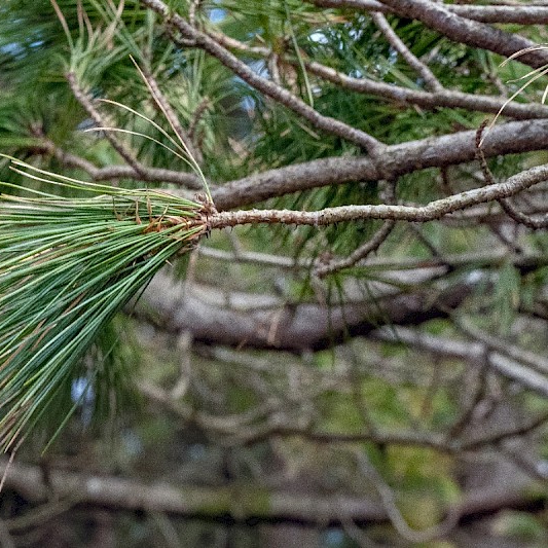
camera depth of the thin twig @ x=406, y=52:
0.50 m
